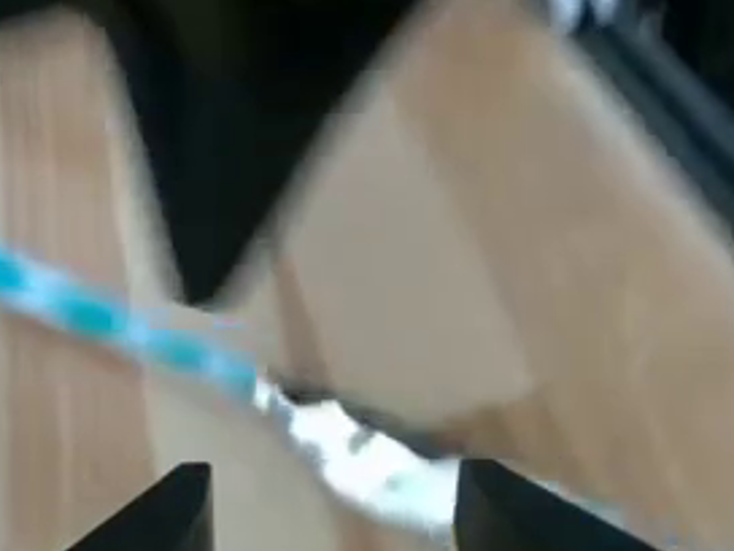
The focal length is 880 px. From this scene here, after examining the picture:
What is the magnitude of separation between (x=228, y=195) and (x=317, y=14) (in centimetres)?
3.7

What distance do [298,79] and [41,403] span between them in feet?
0.379

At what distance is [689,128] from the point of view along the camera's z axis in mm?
251

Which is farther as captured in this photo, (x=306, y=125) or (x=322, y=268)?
(x=322, y=268)

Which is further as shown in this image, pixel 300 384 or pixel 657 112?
pixel 657 112

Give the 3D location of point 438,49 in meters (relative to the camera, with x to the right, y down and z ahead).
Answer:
(0.022, -0.072, 0.293)

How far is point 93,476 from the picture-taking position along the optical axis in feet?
0.660

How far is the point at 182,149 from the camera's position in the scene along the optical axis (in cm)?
16.6

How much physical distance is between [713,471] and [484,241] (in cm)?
8.1

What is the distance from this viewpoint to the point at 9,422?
0.710 ft

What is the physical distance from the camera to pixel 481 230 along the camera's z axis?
235 mm

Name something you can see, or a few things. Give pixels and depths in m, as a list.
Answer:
- knife (163, 352): 0.225 m

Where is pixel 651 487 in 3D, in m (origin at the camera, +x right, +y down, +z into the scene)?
(0.056, 0.043, 0.180)

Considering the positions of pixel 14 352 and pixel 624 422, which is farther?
pixel 14 352

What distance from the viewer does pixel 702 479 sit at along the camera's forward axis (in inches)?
7.05

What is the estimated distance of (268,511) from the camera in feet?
0.618

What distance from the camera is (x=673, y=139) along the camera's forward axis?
0.249m

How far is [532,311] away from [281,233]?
0.075 meters
